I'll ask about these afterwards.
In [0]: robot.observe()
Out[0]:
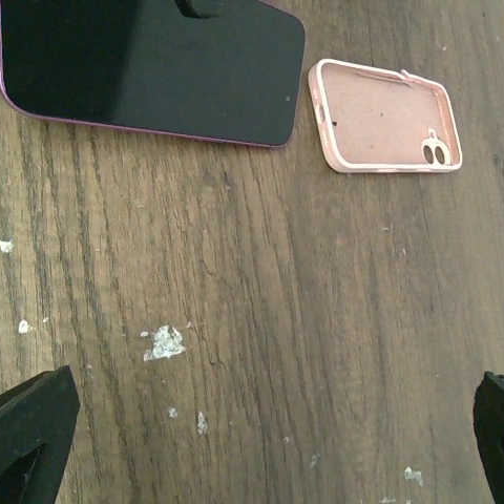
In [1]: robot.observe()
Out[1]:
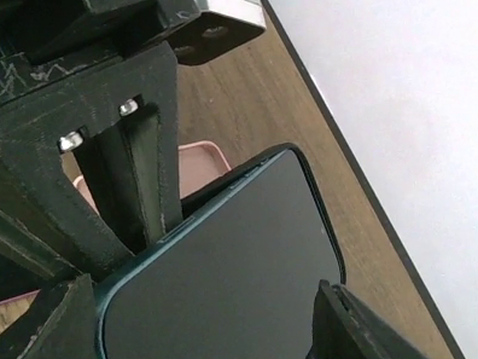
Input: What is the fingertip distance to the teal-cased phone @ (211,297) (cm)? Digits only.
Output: 4.3
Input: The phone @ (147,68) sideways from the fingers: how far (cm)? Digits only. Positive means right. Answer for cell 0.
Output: -6.0
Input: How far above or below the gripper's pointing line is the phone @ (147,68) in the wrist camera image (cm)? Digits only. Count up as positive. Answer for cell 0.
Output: 6.9
